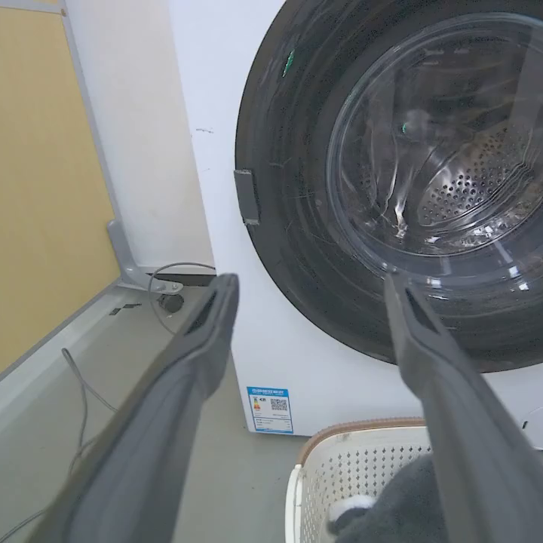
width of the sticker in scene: 6.9 centimetres
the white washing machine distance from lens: 41.4 centimetres
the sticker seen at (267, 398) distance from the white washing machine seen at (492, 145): 48.9 centimetres
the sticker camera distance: 60.0 centimetres
